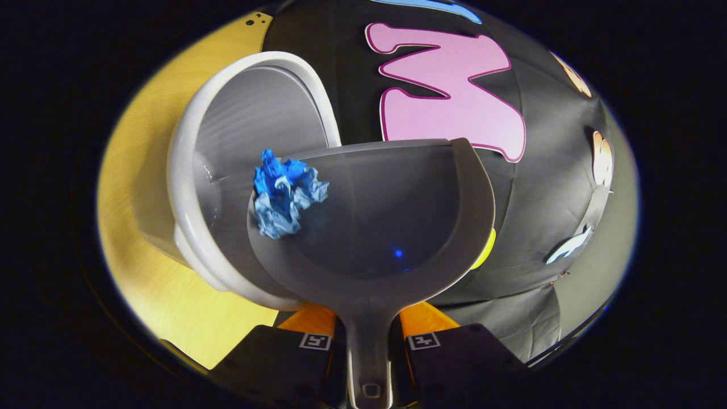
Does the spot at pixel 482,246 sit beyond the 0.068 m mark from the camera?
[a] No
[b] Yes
b
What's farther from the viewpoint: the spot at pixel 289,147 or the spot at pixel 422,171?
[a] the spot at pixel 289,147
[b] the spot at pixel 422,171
a
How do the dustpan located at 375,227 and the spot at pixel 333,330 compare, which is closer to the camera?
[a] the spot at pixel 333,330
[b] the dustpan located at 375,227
a
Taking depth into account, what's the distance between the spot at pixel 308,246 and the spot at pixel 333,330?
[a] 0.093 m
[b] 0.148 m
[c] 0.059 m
a
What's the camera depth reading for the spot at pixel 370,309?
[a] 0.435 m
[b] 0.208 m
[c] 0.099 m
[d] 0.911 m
c
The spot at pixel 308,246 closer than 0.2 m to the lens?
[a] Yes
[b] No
a
